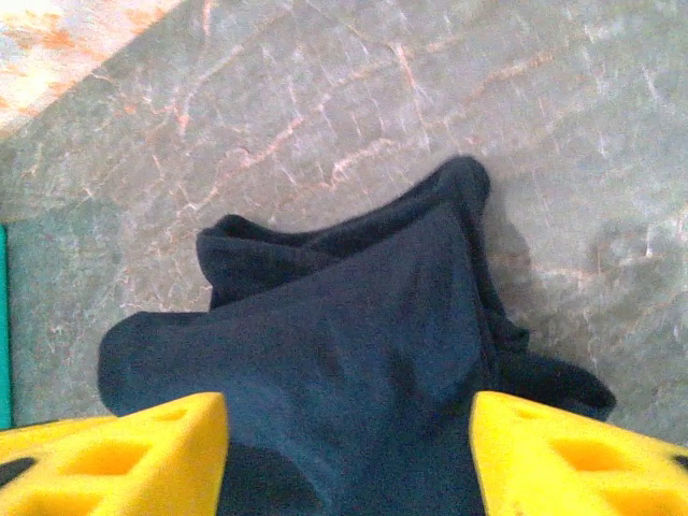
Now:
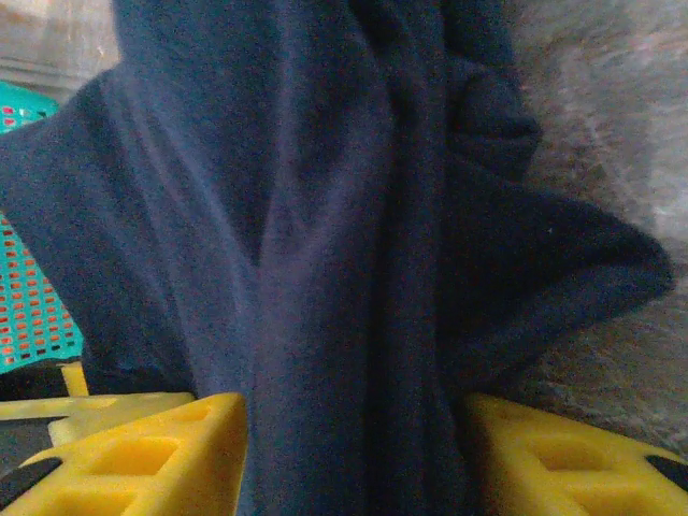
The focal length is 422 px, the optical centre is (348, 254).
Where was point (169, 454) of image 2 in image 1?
on the gripper
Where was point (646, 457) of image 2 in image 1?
on the gripper
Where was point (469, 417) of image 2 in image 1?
on the gripper
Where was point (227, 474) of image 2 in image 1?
on the gripper
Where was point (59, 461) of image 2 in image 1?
on the gripper
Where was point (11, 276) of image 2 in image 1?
out of view
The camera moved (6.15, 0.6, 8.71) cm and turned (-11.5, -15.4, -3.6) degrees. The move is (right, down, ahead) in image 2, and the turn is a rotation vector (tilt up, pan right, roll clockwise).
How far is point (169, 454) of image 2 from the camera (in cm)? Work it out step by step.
In image 1: it moves with the camera, so can't triangulate
Depth by eye ≈ 7.0 cm
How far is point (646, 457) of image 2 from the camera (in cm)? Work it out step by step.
In image 1: it moves with the camera, so can't triangulate
Depth by eye ≈ 6.3 cm
